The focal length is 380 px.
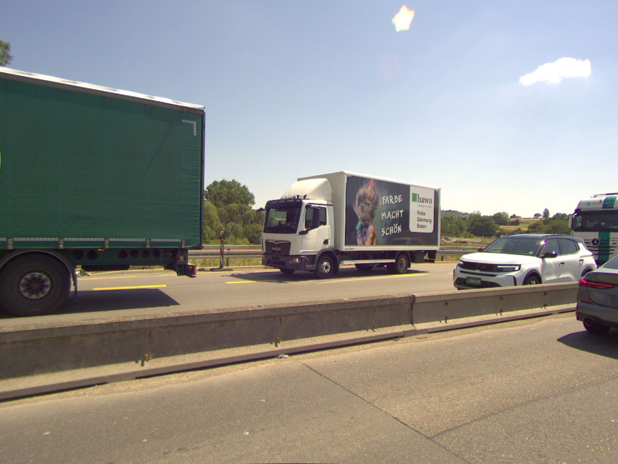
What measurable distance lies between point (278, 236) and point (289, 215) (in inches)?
68.7

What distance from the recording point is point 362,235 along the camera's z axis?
543 inches

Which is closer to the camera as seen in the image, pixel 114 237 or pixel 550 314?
pixel 550 314

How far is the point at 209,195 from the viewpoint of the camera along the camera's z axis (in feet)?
25.8

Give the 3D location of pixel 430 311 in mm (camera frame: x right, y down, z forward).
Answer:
(1922, 1204, 6061)

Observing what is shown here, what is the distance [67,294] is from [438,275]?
37.7ft

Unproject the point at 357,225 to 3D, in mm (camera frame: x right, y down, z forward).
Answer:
(1734, -228, 13629)

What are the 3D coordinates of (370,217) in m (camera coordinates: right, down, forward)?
(2.28, -0.53, 14.08)

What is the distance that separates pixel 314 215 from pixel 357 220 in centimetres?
207

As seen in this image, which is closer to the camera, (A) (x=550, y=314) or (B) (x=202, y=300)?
(A) (x=550, y=314)

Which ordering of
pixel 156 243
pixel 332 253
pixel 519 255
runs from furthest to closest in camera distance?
pixel 332 253, pixel 519 255, pixel 156 243

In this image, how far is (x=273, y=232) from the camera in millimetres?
13083

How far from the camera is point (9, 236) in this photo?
609 cm

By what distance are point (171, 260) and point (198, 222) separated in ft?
3.31

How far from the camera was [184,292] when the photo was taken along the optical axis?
29.0 feet

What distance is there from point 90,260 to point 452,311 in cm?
661

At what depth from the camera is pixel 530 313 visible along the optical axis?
7517 mm

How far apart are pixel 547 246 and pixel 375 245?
555 cm

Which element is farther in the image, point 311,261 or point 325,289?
point 311,261

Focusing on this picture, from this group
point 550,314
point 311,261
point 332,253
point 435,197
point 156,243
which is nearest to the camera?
point 550,314

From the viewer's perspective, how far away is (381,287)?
10447 mm

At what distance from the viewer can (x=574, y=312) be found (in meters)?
5.19

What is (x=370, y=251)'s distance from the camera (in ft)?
49.4
